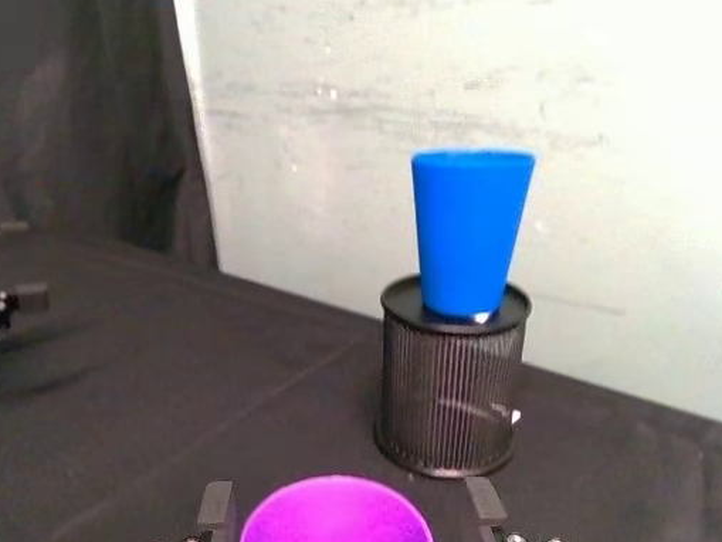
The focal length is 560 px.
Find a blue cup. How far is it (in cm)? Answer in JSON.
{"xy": [470, 190], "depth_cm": 26.9}
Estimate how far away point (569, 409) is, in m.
0.387
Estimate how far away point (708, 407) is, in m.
0.611
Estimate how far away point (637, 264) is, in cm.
60.9
